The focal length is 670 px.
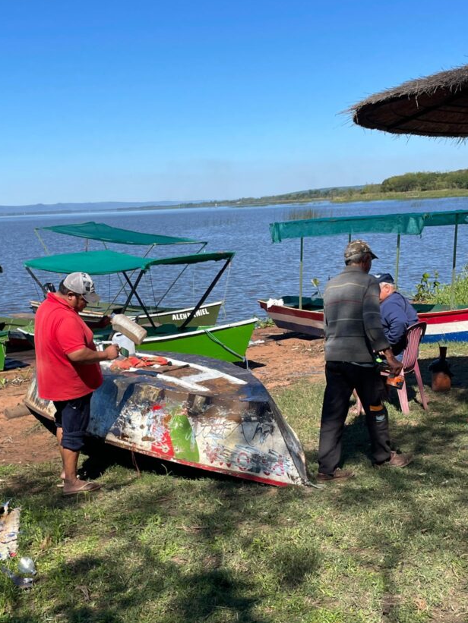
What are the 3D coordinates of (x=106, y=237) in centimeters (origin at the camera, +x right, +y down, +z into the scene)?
(-284, -166, 1494)

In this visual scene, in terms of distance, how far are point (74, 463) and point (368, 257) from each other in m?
2.88

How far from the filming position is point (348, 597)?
12.2ft

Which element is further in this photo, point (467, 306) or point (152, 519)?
point (467, 306)

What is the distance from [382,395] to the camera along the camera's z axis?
539cm

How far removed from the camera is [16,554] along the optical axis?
4308mm

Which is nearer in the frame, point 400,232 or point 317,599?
point 317,599

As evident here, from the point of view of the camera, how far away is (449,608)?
3614mm

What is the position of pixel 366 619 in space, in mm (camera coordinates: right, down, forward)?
(700, 1630, 3523)

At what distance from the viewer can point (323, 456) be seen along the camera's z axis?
5.46m

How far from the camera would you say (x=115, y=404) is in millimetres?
5973

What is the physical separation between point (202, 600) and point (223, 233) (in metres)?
65.7

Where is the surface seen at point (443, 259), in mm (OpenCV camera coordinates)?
(9446, -2324, 30682)

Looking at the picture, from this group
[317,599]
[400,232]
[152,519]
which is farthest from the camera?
[400,232]

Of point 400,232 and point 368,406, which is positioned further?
point 400,232

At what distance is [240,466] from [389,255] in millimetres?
30872

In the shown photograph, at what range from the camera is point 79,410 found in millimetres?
5274

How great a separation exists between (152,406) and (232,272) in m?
25.3

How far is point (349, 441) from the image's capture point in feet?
21.5

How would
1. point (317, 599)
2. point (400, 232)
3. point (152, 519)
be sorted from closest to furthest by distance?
point (317, 599) < point (152, 519) < point (400, 232)

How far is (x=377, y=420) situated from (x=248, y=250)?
37727 millimetres

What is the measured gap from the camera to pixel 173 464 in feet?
18.7

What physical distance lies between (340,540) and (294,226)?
10397 millimetres
